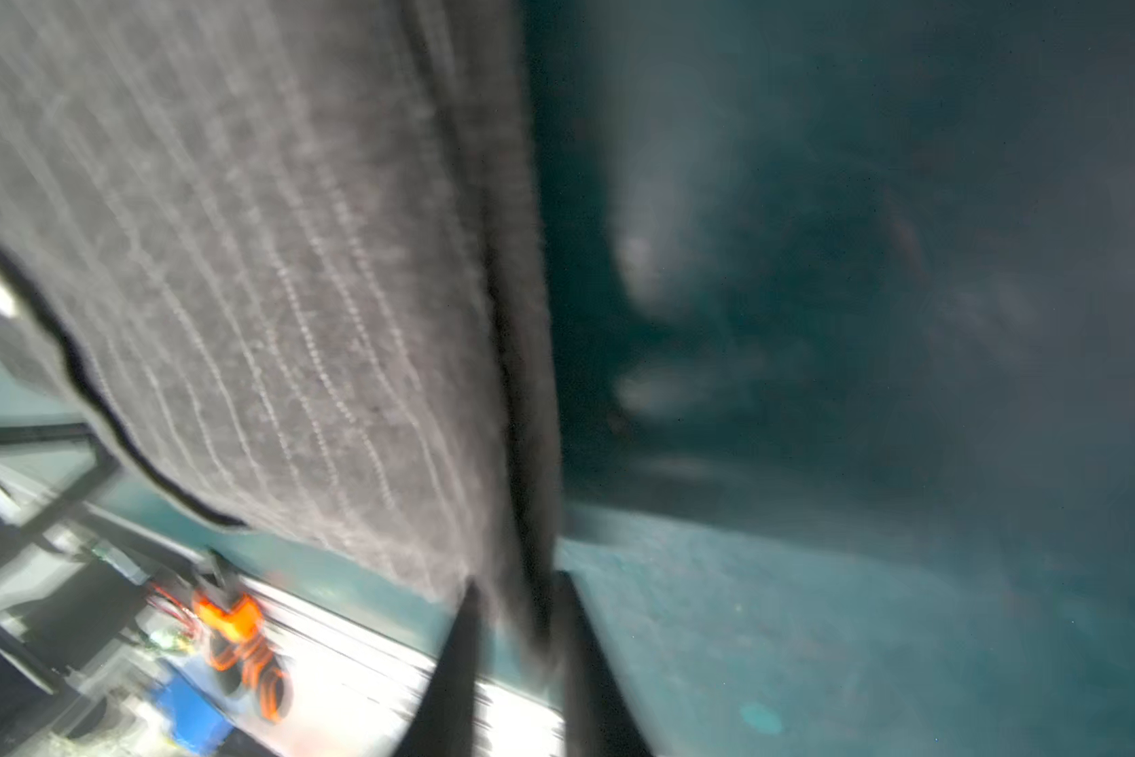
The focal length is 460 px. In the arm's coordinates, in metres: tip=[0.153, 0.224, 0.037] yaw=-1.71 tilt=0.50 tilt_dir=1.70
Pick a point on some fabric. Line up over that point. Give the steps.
Fabric: pixel (142, 61)
Going straight down, the gripper lands at: (505, 593)
Error right in the image ≈ -0.041 m
Error up in the image ≈ 0.090 m
Image right, in the arm's axes = (cos(yaw), sin(yaw)) = (cos(-1.71), sin(-1.71)) = (-0.139, -0.990)
Image up, in the arm's axes = (-sin(yaw), cos(yaw)) = (0.990, -0.139)
Move = error right × image right + error up × image up = -0.041 × (-0.139, -0.990) + 0.090 × (0.990, -0.139) = (0.095, 0.028) m
New position = tip + move = (0.153, 0.224) + (0.095, 0.028) = (0.248, 0.252) m
Distance to move = √(0.095² + 0.028²) = 0.099 m
Lined up to begin with (within 0.02 m)? 0.099 ≥ 0.02, so no
